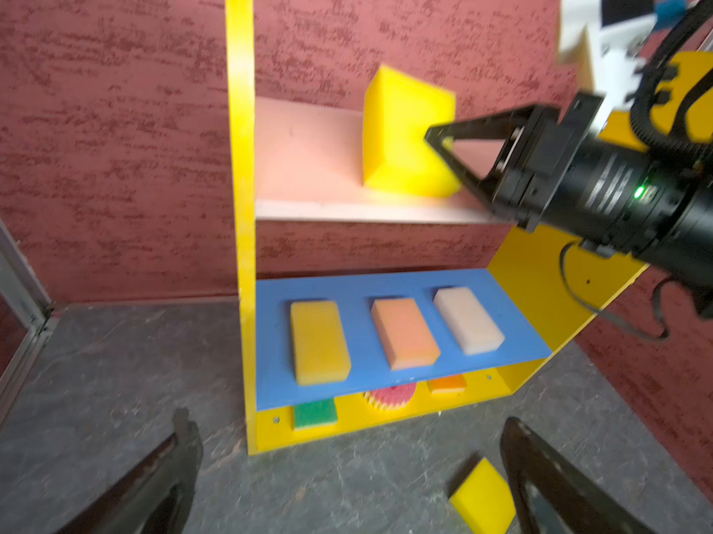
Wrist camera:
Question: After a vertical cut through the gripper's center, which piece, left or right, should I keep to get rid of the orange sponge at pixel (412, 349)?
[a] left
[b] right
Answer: [a]

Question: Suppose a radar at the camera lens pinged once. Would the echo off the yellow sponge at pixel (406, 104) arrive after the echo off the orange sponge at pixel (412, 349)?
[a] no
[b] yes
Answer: [a]

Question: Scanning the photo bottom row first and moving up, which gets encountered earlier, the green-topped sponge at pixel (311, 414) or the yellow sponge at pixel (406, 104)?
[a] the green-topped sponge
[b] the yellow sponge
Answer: [a]

